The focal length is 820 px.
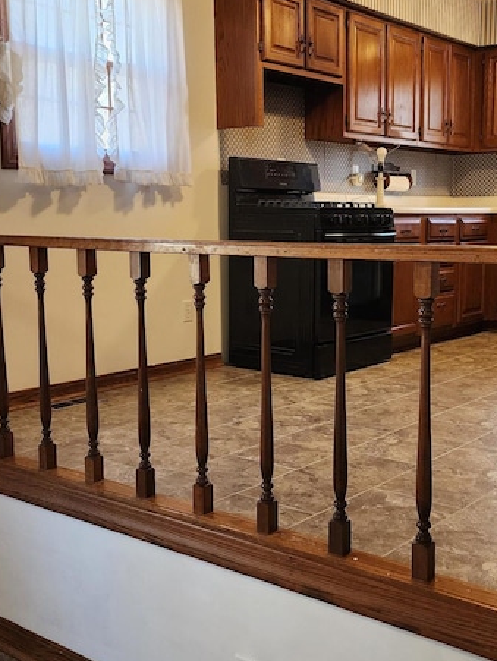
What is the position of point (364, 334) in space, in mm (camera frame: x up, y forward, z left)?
(-25, 4683, -669)

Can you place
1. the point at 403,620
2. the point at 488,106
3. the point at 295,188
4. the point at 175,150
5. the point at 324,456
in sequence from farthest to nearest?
the point at 488,106 → the point at 295,188 → the point at 175,150 → the point at 324,456 → the point at 403,620

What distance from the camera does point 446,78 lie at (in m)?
6.10

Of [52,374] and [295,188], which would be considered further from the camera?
[295,188]

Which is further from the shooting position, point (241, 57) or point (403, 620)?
point (241, 57)

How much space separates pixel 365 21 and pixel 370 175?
1.11 meters

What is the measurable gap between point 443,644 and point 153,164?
303 centimetres

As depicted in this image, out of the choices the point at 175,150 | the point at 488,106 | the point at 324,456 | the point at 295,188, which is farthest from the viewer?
the point at 488,106

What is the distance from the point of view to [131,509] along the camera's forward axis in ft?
7.25

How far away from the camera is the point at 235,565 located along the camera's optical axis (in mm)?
1964

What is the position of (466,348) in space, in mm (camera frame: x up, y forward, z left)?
(-120, 5501, -1488)

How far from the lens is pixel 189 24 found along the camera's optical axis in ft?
14.4

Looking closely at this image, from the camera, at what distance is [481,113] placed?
647cm

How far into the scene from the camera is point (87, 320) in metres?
2.30

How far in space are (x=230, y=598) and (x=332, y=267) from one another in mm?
858

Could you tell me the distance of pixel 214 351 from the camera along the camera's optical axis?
4728mm

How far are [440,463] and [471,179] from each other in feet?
14.7

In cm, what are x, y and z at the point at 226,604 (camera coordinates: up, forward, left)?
(-67, 200, 5)

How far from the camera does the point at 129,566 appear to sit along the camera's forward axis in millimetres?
2237

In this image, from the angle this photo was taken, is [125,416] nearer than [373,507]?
No

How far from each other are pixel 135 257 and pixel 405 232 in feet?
11.1

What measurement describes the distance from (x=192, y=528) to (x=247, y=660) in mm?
339

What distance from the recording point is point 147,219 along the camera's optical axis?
166 inches
